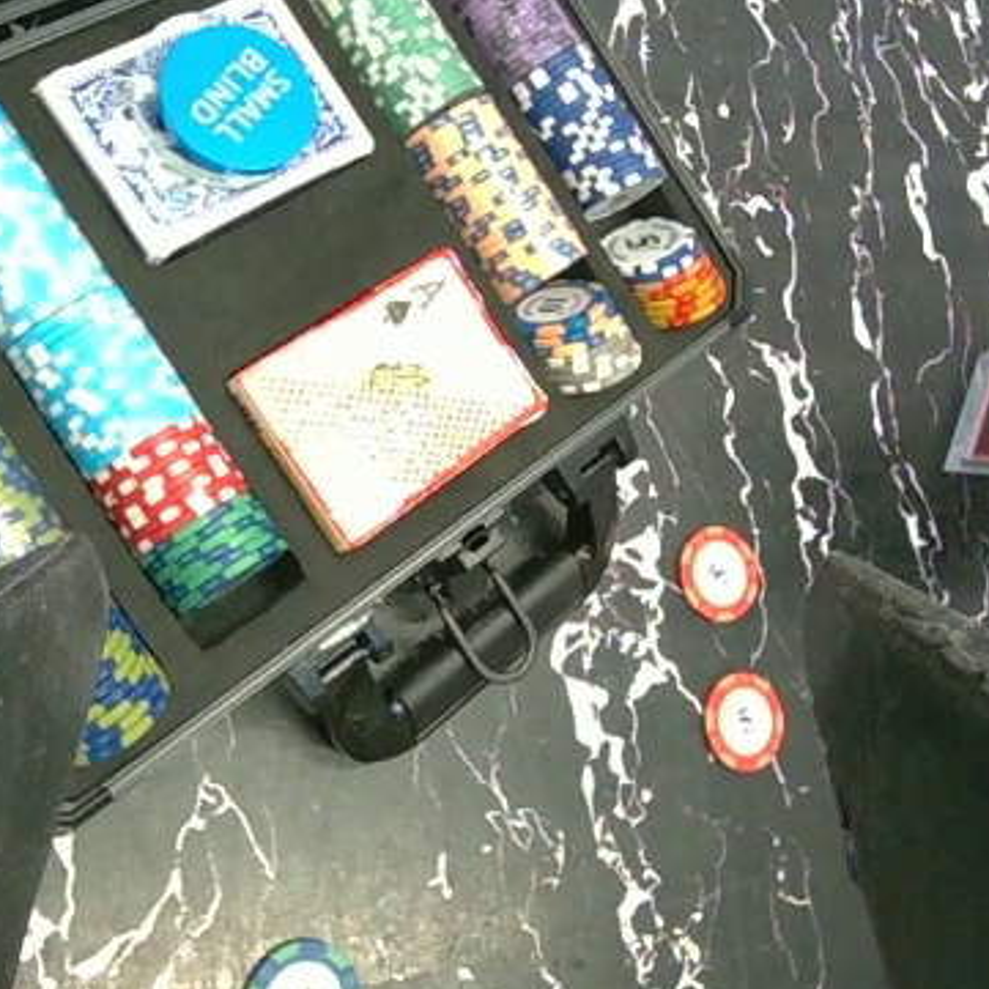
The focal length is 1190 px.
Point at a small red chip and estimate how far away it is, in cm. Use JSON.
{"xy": [721, 576], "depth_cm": 49.9}
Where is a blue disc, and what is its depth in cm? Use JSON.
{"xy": [231, 89], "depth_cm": 36.8}
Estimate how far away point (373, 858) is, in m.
0.41
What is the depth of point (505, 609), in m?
0.43
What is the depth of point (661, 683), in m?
0.48
